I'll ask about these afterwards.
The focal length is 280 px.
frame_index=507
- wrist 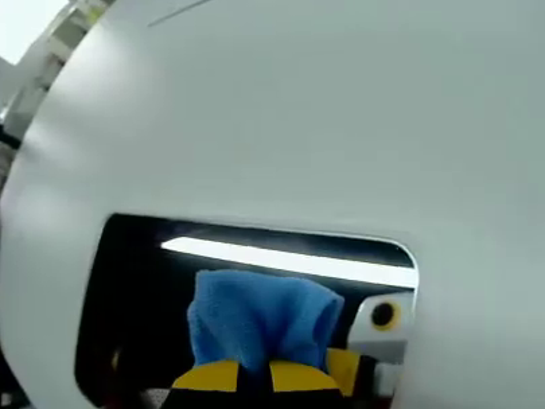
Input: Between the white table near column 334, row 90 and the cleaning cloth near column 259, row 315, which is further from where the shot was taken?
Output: The white table.
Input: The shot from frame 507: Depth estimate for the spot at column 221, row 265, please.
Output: 15.2cm.
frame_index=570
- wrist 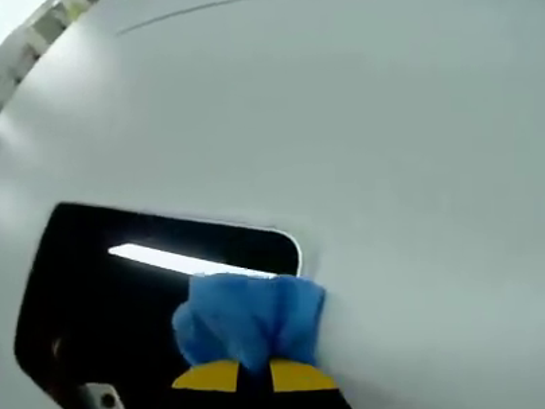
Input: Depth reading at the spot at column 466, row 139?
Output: 15.7cm.
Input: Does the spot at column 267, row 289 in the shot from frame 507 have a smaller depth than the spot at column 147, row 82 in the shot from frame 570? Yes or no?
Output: Yes.
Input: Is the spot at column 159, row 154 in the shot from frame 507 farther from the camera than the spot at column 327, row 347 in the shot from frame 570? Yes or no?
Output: Yes.
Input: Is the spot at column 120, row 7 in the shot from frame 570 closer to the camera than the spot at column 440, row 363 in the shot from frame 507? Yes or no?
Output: No.
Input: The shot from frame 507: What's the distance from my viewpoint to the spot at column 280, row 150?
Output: 17.2cm.
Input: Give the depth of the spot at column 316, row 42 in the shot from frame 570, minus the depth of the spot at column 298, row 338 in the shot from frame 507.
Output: 12.5cm.
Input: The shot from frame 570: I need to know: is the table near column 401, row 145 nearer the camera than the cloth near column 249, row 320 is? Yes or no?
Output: No.
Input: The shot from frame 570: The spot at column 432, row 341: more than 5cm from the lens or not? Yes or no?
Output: Yes.
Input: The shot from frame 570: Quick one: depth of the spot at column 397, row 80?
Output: 19.0cm.
